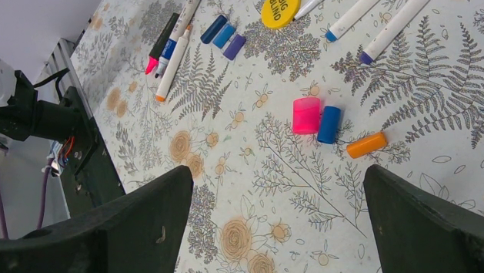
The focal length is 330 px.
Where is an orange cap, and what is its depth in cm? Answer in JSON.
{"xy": [375, 142], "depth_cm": 26.0}
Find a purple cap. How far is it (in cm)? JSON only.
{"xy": [238, 40], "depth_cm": 38.8}
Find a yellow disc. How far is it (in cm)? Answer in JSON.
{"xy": [282, 4], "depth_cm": 36.3}
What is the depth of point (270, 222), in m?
0.308
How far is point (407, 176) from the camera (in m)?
0.248
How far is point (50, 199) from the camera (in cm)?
58.8
